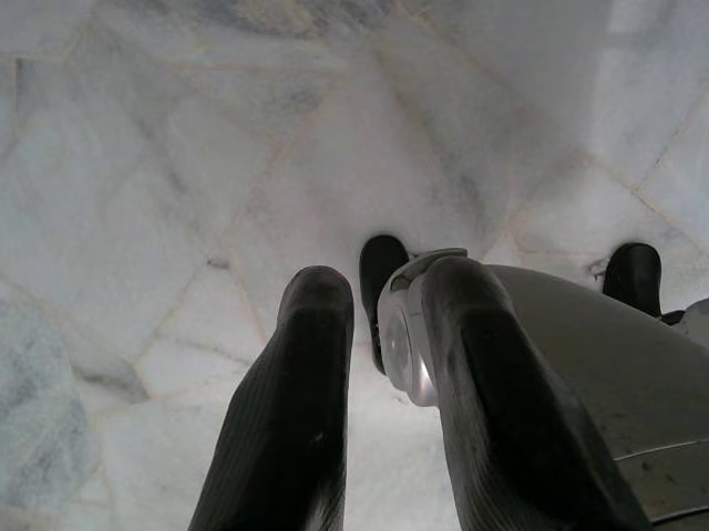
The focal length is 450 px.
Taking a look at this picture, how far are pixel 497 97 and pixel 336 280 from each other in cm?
57.5

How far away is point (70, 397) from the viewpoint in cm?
64.6

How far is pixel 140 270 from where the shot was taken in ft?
2.047

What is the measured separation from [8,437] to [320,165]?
0.603 meters

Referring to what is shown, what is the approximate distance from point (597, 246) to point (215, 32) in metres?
0.585

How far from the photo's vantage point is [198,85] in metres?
0.593

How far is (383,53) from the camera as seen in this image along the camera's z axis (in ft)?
1.915

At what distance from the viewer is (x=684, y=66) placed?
59.9 centimetres

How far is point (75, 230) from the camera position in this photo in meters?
0.621

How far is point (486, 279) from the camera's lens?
9.1cm

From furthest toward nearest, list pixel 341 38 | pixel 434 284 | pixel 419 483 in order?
pixel 419 483
pixel 341 38
pixel 434 284

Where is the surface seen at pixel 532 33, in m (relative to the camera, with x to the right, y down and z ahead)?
(0.229, -0.302, 0.584)

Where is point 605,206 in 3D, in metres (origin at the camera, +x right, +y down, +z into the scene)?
(0.336, -0.079, 0.605)

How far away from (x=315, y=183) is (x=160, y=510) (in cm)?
53.5

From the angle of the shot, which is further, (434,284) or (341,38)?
(341,38)

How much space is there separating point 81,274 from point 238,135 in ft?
0.975

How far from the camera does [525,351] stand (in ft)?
0.222

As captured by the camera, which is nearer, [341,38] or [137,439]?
[341,38]

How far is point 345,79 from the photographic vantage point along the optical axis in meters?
0.588

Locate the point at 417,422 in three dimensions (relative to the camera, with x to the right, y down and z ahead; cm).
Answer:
(8.5, 22.5, 63.8)

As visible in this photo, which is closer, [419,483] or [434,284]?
[434,284]

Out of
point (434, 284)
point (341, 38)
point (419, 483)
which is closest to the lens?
point (434, 284)

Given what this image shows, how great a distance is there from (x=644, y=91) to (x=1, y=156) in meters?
0.871
